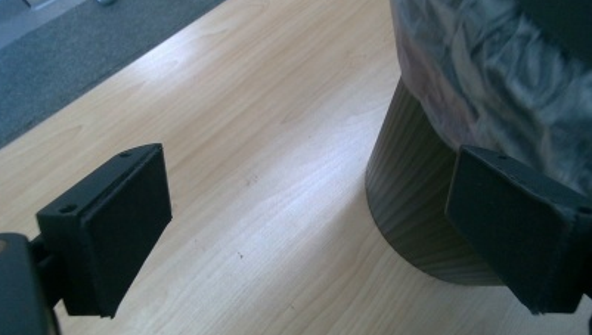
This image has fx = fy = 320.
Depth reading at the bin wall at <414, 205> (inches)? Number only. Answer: 9.2
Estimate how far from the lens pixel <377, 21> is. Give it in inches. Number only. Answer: 18.2
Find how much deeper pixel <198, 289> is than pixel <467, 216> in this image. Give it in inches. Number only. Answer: 8.6
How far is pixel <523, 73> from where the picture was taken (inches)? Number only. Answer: 3.6
